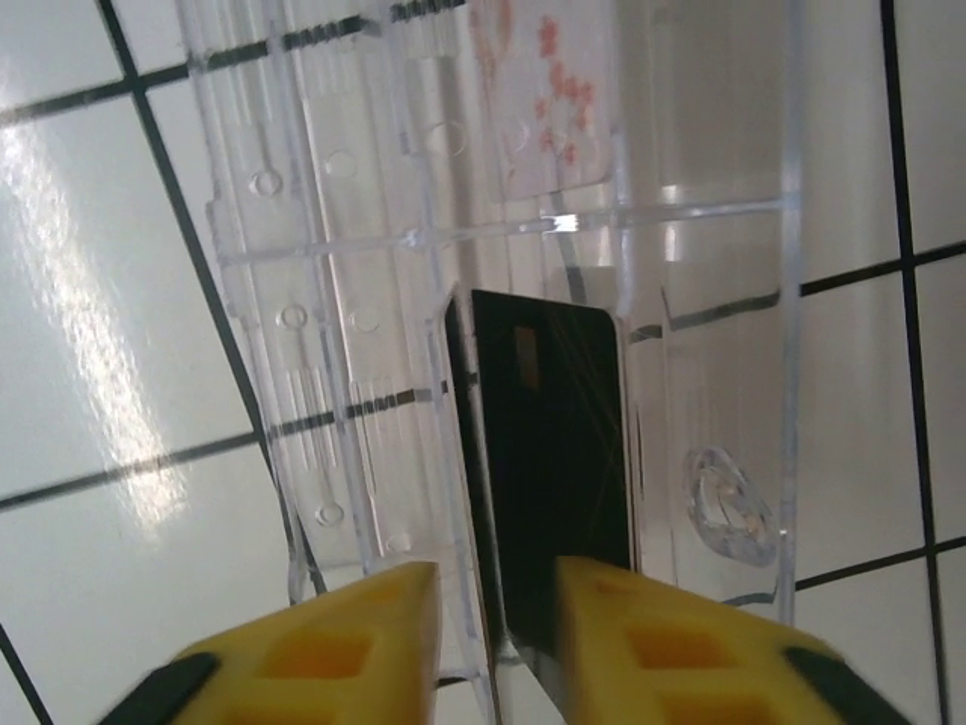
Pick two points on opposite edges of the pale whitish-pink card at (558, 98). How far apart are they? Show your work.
Actual size: about 3.3 cm
Edge pixels: (484, 99), (607, 98)
Apparent size = sqrt((607 - 484)^2 + (99 - 98)^2) = 123 px
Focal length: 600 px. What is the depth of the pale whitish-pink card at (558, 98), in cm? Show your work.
Distance = focal length * actual size / apparent size = 600 * 3.3 / 123 = 16.1 cm
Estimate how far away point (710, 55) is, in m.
0.16
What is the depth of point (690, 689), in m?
0.06
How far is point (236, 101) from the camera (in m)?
0.15
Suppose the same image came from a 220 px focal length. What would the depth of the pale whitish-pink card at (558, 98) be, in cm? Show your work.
Distance = focal length * actual size / apparent size = 220 * 3.3 / 123 = 5.9 cm
